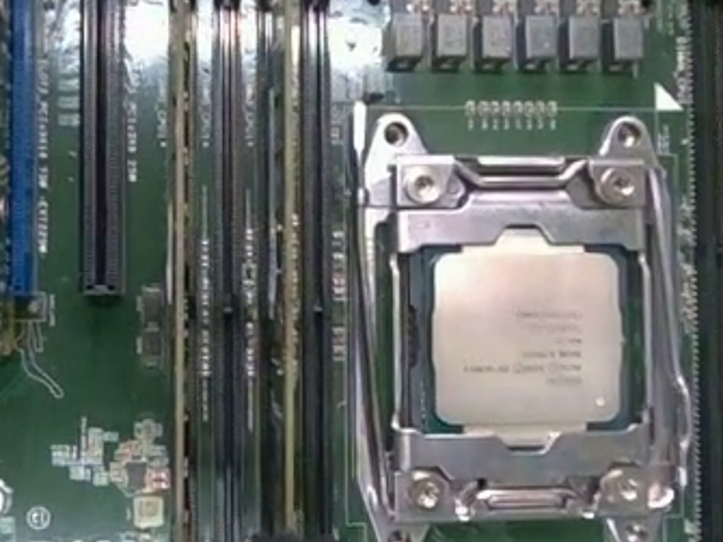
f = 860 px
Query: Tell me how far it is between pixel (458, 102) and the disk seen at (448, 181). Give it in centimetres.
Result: I can't tell, because I don't see any disk.
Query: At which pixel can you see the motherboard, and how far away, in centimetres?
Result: (98, 517), 19.0 centimeters
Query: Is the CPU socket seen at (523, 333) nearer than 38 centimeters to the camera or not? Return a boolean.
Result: true
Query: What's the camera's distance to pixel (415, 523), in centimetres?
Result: Somewhere near 20.2 centimeters.
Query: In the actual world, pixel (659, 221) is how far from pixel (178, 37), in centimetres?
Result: It's about 11.8 centimeters.
